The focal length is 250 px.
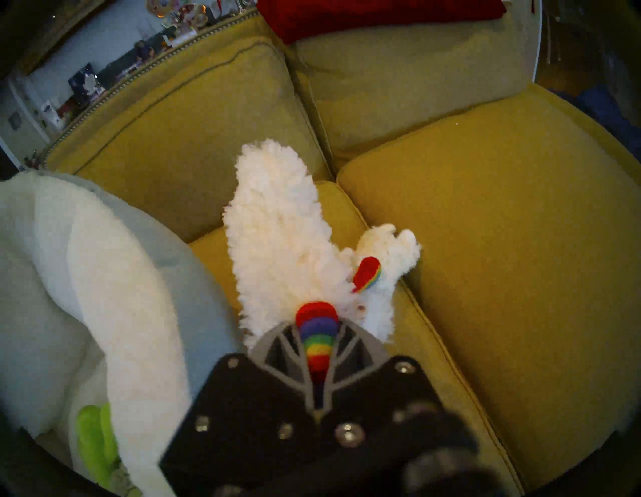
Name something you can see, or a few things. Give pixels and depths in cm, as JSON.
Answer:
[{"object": "rainbow lamb", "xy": [278, 235], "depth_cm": 13.4}]

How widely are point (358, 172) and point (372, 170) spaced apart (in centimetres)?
2.5

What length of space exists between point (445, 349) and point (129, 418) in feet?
1.039

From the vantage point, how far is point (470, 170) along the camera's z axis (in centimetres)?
37.7

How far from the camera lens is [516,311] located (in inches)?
10.09

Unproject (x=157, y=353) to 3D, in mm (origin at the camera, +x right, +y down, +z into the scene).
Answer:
(-83, 54, 114)

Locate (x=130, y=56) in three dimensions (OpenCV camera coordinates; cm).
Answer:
(-115.6, -117.3, 112.8)

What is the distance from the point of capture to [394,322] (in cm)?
29.3

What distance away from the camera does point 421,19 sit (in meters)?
0.382

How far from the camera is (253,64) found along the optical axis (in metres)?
0.389

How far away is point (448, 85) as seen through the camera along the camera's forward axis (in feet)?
1.487

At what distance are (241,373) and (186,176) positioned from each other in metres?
0.438

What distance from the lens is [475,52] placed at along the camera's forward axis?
0.430m

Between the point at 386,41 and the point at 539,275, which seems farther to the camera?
the point at 386,41

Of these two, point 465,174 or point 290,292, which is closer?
point 290,292

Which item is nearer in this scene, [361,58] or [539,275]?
[539,275]

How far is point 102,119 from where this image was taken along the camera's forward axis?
463 millimetres

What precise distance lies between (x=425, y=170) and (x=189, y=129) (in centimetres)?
41.2
